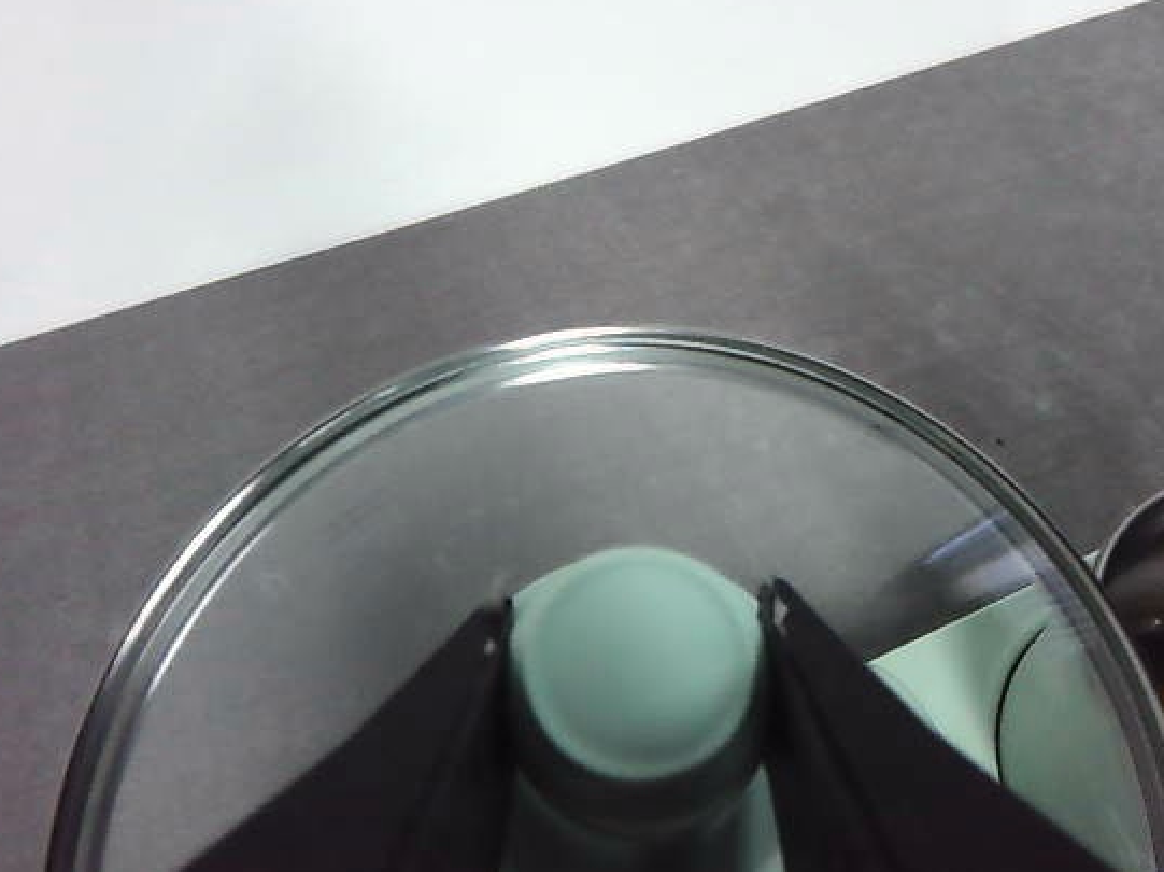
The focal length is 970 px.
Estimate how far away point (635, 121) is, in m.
0.629
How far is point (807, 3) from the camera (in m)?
0.623
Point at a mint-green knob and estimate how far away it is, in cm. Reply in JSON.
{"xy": [633, 642], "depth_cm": 10.9}
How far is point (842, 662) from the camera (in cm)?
9.8
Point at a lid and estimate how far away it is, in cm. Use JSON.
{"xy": [508, 461], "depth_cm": 17.3}
